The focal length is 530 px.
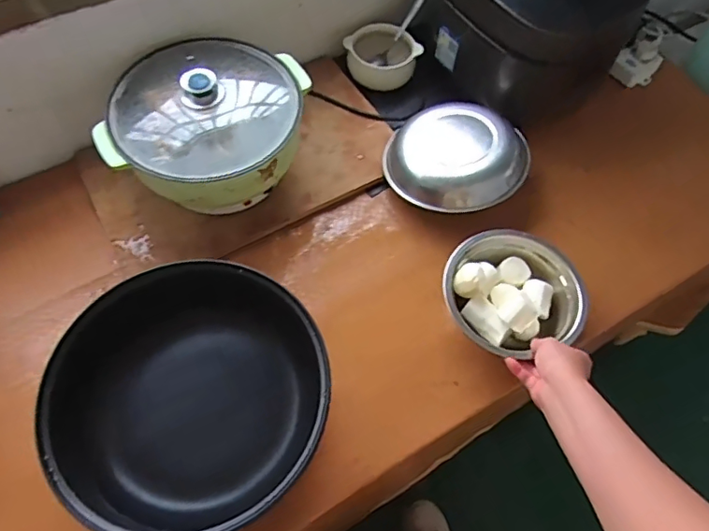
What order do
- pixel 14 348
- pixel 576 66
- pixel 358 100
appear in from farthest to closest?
pixel 358 100 > pixel 576 66 > pixel 14 348

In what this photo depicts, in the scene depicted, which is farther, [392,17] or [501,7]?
[392,17]

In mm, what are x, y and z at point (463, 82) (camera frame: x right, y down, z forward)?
(170, -285, 829)

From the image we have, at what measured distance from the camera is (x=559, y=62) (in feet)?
2.386

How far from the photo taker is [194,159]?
2.071ft

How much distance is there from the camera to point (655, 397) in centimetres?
148.8

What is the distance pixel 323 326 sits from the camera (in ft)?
2.247

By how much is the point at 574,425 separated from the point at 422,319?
245 millimetres

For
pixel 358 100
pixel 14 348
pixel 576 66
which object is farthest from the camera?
pixel 358 100

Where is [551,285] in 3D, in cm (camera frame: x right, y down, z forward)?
(25.1, 2.6, 67.8)

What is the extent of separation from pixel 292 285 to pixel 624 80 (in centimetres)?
66.4

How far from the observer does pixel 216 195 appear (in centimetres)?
65.2

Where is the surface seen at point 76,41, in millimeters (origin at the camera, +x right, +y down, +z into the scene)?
(-353, -284, 674)

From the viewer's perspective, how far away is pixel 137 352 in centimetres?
56.6

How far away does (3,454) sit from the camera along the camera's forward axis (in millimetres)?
641

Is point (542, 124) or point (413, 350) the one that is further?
point (542, 124)

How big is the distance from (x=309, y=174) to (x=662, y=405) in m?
1.269

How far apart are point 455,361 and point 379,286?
0.449ft

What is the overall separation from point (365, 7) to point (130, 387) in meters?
0.657

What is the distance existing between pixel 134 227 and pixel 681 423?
1466mm

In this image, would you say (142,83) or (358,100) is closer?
(142,83)

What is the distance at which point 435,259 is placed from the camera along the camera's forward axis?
741 mm

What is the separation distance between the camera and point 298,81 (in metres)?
0.690
